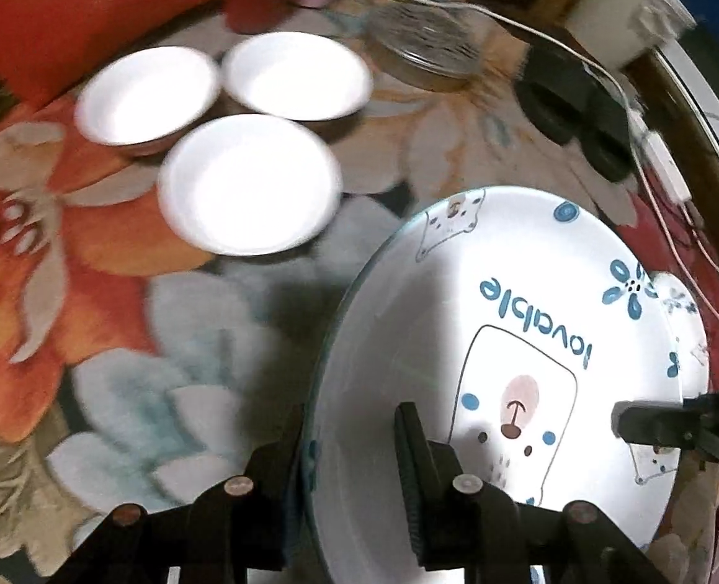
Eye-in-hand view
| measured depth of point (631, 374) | 0.15 m |
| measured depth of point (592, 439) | 0.14 m |
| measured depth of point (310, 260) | 0.27 m |
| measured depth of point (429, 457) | 0.08 m |
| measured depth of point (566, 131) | 0.39 m |
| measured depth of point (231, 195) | 0.25 m |
